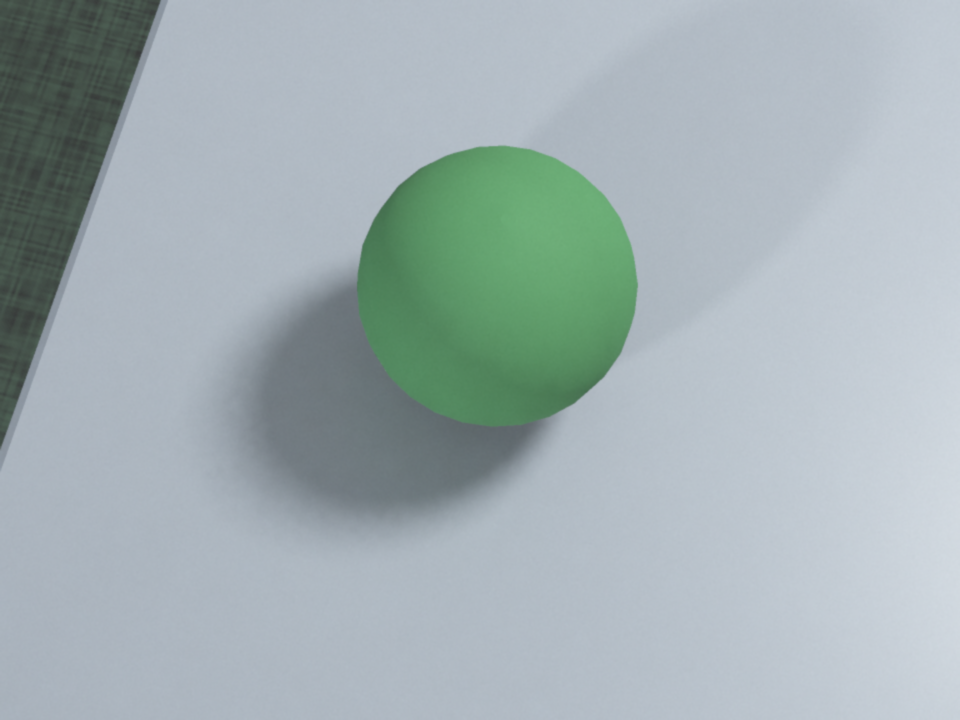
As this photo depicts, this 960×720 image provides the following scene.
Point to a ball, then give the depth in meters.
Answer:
(497,286), 0.491 meters

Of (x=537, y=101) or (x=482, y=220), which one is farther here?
(x=537, y=101)

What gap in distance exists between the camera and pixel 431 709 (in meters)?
0.510

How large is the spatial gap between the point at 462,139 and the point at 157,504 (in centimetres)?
10.8

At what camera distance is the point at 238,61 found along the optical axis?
570 mm

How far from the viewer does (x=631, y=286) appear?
50.9 centimetres

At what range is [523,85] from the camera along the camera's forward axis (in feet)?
1.880

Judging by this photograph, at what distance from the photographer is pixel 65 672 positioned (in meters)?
0.507

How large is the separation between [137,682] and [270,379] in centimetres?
7.1

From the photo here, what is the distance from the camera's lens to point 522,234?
0.493 metres

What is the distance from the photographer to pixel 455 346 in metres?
0.495

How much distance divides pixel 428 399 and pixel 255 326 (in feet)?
0.172

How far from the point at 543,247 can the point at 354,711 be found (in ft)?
0.328

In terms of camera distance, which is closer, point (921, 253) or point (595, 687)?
point (595, 687)

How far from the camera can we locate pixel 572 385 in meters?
0.506

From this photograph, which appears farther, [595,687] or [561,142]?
[561,142]

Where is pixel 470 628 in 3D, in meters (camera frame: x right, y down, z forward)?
(-0.002, 0.054, 0.517)

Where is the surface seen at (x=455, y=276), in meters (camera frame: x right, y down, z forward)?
(-0.005, -0.016, 0.492)
